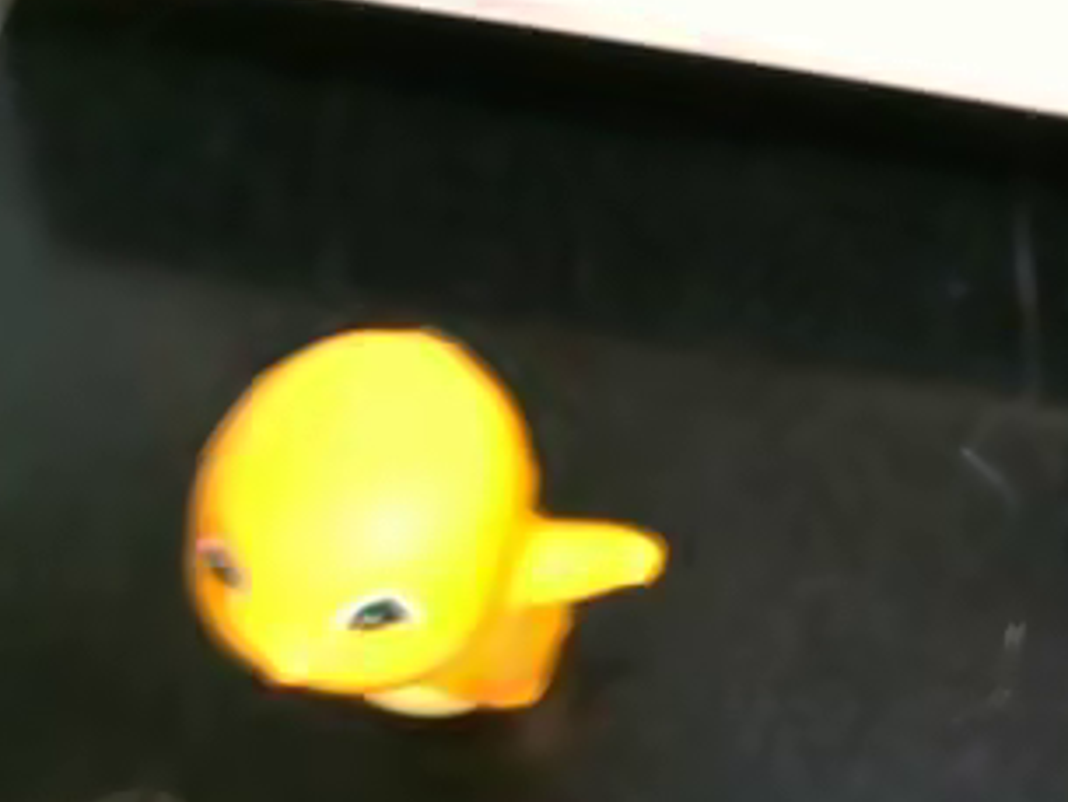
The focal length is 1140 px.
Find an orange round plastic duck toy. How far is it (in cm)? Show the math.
Pixel: (369, 527)
Opposite edges: (260, 678), (520, 413)
Apparent span = √((520 - 260)² + (678 - 413)²) = 371 px
Real span ≈ 6.9 cm
Distance from the camera = focal length × real span / apparent span = 1140 × 6.9 / 371 = 21.2 cm
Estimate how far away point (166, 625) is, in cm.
32.1
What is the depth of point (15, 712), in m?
0.310
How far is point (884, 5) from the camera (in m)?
0.297
